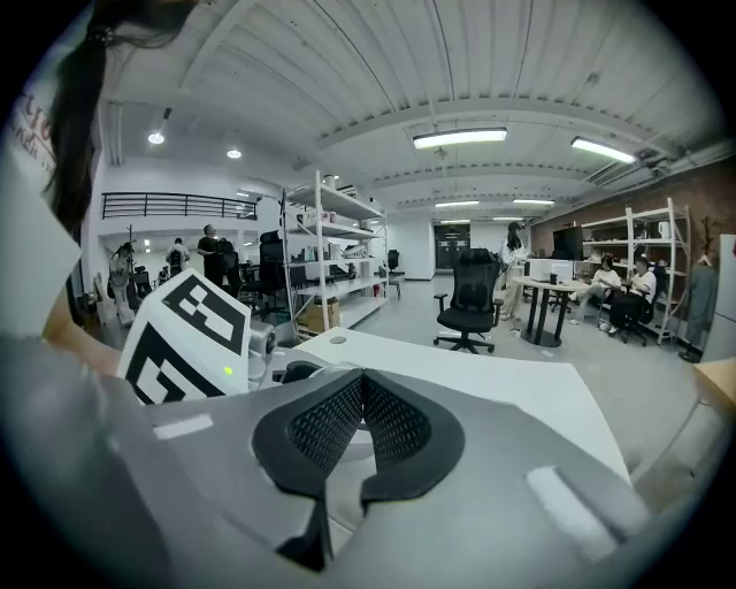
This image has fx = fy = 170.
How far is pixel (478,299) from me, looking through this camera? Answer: ~126.8 cm
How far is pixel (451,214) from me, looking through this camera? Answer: ~399.3 cm
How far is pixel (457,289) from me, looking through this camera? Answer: ~138.0 cm
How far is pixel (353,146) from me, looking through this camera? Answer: ~177.6 cm
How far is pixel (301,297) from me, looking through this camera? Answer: ~181.2 cm
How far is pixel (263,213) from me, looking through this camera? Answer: ~493.5 cm
